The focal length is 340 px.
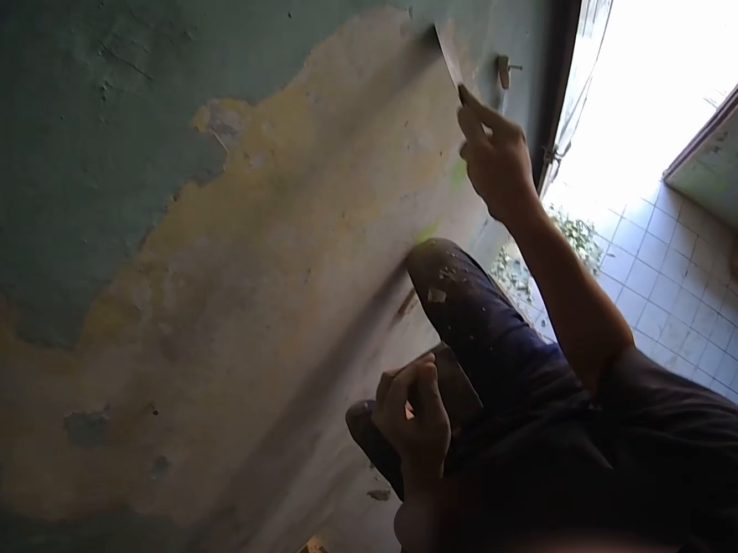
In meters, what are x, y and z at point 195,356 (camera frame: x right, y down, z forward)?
(-0.171, 0.078, 0.295)

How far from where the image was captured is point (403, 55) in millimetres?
306

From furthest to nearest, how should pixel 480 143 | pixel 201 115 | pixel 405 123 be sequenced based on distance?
pixel 405 123
pixel 480 143
pixel 201 115

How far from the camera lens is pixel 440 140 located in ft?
1.647

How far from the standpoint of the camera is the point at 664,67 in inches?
61.56

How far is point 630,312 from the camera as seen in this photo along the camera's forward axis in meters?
1.714

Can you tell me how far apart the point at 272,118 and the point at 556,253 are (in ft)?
0.966

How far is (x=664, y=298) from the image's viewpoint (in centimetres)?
160.3

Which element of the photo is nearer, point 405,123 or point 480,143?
point 480,143

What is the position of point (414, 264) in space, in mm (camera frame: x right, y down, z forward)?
(87, -22, 650)

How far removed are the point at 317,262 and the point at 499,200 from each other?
218mm

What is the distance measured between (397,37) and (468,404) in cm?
41.7

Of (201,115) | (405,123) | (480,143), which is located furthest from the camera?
(405,123)

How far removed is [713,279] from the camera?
1439 mm

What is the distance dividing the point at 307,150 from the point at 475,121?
0.173m

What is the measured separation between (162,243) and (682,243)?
2640 mm

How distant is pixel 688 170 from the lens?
4.310 feet

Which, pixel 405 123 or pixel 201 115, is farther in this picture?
pixel 405 123

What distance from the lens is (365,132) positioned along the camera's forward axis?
0.341 meters

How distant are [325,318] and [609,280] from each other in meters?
2.034

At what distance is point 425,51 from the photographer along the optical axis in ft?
1.063

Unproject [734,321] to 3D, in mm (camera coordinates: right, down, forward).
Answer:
(2439, 370, 1275)
